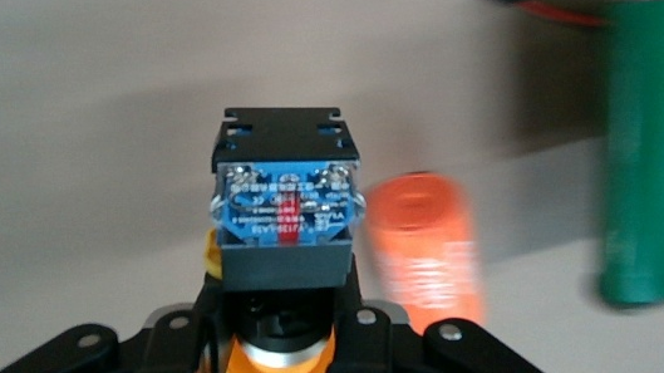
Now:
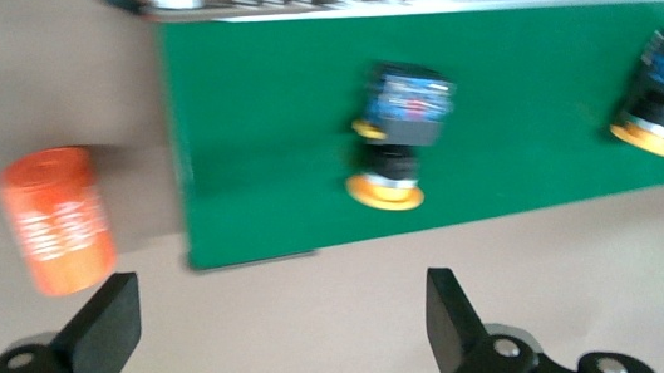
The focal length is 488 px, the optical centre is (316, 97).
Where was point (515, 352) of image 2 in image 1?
on the gripper
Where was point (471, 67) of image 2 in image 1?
out of view
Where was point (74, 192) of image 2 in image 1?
[466, 231]
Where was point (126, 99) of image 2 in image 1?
[483, 107]
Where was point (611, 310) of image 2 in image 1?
out of view
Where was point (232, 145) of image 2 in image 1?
out of view
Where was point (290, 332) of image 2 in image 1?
[632, 355]
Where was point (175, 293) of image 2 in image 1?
[514, 323]
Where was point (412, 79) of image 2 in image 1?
out of view
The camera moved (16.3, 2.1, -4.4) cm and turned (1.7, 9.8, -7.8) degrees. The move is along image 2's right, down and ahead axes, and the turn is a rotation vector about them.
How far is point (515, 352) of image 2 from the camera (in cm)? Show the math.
Same point in image 1: it moves with the camera, so can't triangulate
Depth by eye ~ 10.1 cm
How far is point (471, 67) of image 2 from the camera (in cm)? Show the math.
Same point in image 1: out of view, so can't triangulate
Depth by eye ~ 28.6 cm
